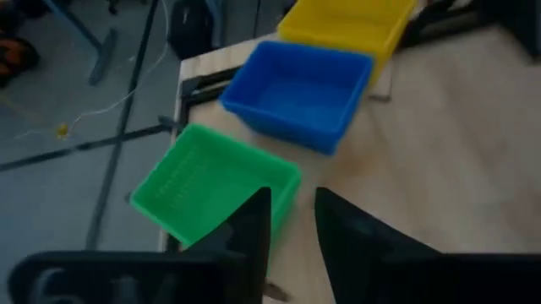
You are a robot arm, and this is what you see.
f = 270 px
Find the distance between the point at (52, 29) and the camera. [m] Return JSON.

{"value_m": 3.253}

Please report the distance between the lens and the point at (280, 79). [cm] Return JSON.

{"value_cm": 40.1}

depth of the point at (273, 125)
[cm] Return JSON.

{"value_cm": 32.7}

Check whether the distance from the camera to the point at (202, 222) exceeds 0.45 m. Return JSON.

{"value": false}

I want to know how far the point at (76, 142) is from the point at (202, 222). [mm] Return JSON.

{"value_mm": 2234}

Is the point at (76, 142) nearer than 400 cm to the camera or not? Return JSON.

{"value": true}

